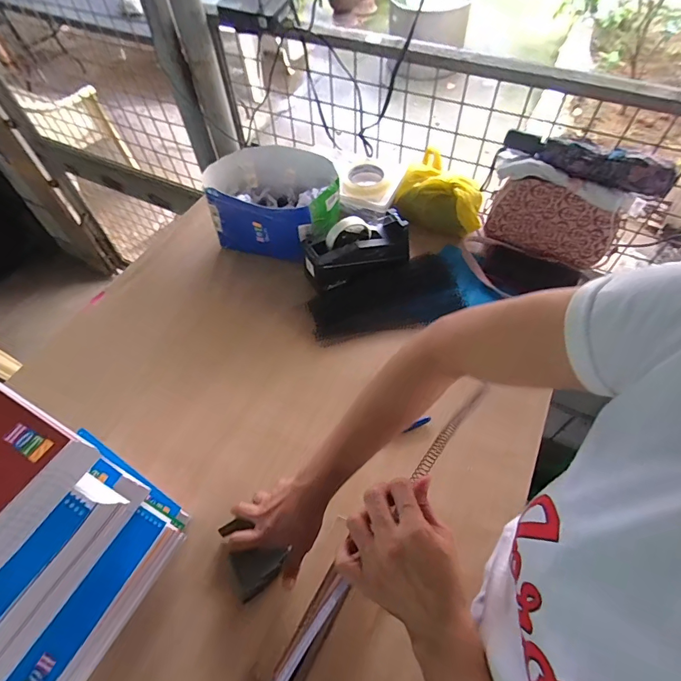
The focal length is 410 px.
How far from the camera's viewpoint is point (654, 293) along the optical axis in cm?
24.3

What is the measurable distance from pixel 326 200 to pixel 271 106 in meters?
0.44

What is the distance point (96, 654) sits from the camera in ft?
1.45

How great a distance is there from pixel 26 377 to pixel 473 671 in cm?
77.2

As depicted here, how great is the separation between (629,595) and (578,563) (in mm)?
27

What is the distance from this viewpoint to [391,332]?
2.452 ft

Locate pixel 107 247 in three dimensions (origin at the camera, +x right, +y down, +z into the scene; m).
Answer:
(-1.280, -0.509, 2.242)

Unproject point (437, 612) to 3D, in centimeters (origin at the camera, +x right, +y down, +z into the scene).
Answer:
(7.7, 21.6, 32.4)

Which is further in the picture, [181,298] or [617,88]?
[181,298]

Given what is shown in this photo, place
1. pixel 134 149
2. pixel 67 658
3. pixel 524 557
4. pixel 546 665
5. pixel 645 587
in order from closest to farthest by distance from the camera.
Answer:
1. pixel 645 587
2. pixel 546 665
3. pixel 524 557
4. pixel 67 658
5. pixel 134 149

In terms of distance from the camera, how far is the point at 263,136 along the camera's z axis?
1.15m

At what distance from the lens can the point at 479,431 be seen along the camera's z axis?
2.099 ft

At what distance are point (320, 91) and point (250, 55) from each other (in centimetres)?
17.4

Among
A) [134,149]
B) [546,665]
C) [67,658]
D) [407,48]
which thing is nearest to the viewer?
[546,665]

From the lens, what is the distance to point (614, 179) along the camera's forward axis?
2.421 feet

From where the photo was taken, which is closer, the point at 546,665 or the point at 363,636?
the point at 546,665

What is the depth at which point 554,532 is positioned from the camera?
0.25 metres

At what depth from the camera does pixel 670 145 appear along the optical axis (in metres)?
0.74

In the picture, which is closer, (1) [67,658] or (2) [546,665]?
(2) [546,665]

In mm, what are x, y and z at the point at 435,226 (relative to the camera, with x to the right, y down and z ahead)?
(217, -261, 934)

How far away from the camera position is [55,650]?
418mm

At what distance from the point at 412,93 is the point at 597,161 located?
0.39m

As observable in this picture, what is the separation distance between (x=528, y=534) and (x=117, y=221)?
224.9 centimetres
